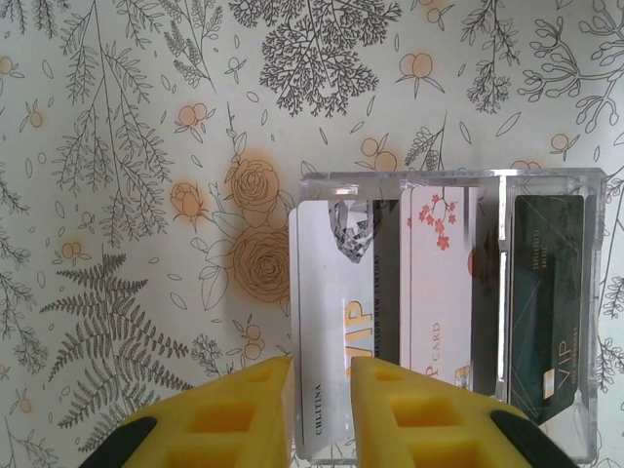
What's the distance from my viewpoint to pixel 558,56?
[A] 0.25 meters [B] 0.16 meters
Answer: [B]
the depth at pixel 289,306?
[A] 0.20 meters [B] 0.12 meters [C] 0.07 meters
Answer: [A]
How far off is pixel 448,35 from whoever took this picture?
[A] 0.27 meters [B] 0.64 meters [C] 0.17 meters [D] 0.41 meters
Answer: [C]
